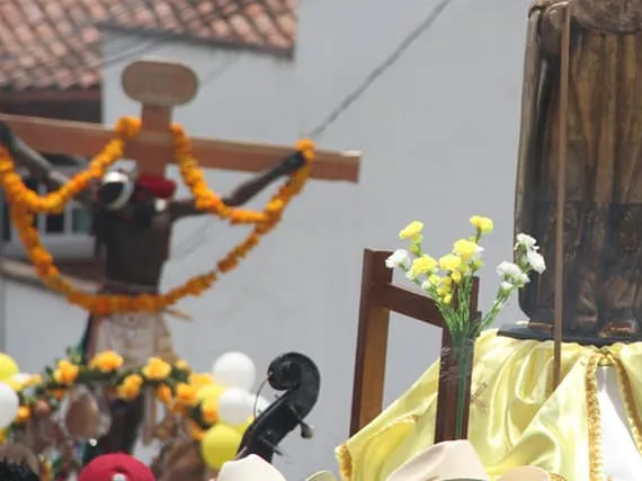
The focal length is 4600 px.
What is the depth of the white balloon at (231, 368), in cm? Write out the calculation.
Endpoints: (211, 370), (256, 370)
Physical size ≈ 17.9 cm
Apparent size = 256 − 211 = 45 px
Depth = focal length × physical size ÷ apparent size = 4600 × 17.9 ÷ 45 = 1829.8 cm
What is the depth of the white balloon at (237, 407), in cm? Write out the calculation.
Endpoints: (234, 387), (234, 426)
Physical size ≈ 14.7 cm
Apparent size = 426 − 387 = 39 px
Depth = focal length × physical size ÷ apparent size = 4600 × 14.7 ÷ 39 = 1733.8 cm
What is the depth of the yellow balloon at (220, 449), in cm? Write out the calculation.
Endpoints: (218, 423), (218, 469)
Physical size ≈ 17.4 cm
Apparent size = 469 − 423 = 46 px
Depth = focal length × physical size ÷ apparent size = 4600 × 17.4 ÷ 46 = 1740.0 cm
